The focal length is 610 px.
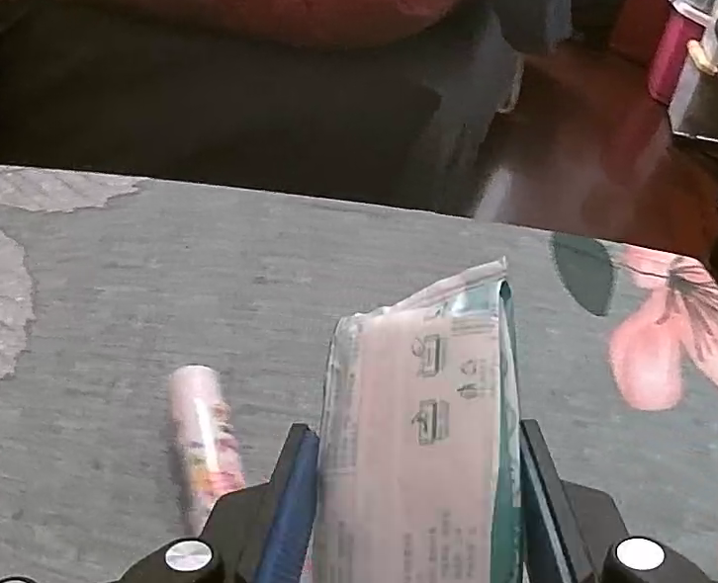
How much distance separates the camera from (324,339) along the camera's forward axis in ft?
0.914

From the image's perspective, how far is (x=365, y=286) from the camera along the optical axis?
12.18 inches

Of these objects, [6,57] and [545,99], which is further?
[545,99]

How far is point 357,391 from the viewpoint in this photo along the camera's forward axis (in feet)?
0.367

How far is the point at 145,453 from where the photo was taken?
0.720 feet

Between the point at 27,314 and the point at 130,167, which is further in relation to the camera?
the point at 130,167

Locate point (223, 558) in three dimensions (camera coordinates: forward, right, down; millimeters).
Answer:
(77, -19, 37)

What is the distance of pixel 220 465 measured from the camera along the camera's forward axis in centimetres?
20.0

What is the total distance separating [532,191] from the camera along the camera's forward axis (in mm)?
1462

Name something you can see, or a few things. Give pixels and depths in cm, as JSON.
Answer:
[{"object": "flat green-and-white tissue packet", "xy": [419, 496], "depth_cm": 9.7}, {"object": "flowered table", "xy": [24, 496], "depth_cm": 19.3}]

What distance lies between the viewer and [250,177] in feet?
1.872

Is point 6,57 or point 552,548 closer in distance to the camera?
point 552,548

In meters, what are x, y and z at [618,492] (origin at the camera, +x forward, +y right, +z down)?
(0.244, 0.115, 0.091)

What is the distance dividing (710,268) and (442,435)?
1.533 meters

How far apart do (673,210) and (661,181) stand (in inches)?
6.46

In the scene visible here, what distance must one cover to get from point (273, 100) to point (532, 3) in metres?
0.246

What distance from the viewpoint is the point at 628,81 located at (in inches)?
90.03

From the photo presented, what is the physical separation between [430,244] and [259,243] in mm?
97
